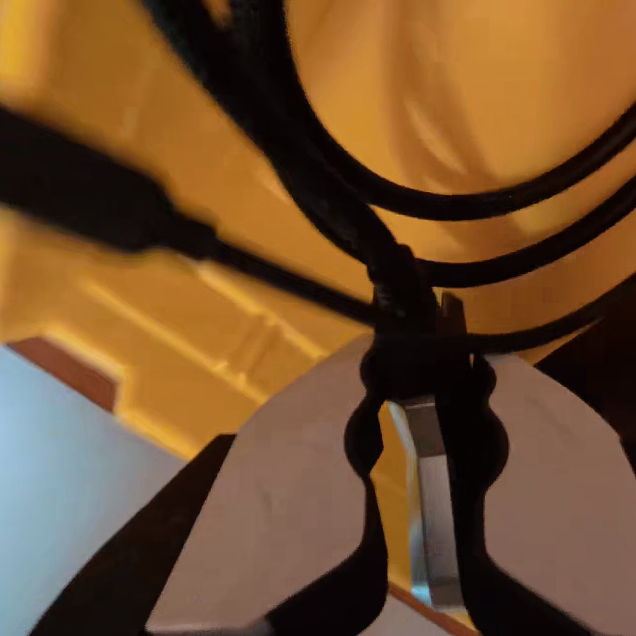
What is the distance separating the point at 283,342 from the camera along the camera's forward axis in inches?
6.64

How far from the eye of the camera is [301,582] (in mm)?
65

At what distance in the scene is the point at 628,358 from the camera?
144mm

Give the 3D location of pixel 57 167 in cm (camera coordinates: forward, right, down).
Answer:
(7.8, -3.2, -1.8)

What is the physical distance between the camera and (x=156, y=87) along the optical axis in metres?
0.115

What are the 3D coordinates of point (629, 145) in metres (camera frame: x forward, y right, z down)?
(0.136, 0.088, -0.048)

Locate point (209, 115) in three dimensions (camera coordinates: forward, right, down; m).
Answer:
(0.141, -0.024, -0.047)

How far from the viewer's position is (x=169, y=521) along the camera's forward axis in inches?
3.11

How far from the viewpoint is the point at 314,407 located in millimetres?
101

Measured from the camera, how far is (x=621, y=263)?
16.2 cm

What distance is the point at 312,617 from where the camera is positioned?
0.063 meters

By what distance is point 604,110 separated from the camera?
0.471 feet
